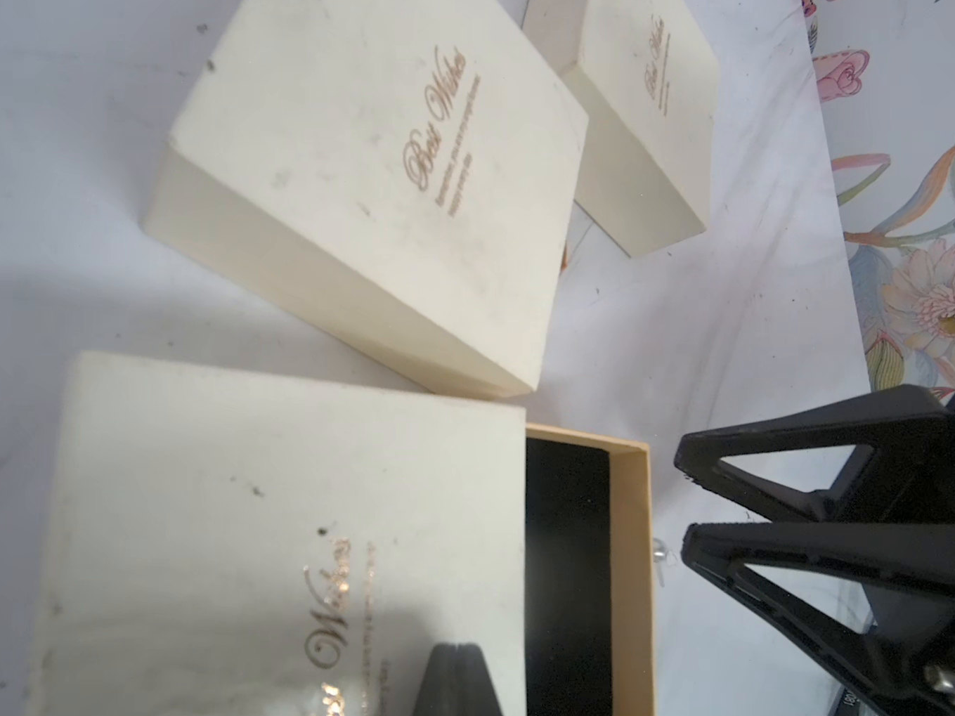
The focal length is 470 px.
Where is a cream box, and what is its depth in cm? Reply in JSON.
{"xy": [375, 143], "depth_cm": 9.9}
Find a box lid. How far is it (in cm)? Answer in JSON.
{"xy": [287, 527], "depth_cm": 7.9}
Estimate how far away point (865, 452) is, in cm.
16.2
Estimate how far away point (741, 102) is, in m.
0.345
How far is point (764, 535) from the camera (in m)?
0.138
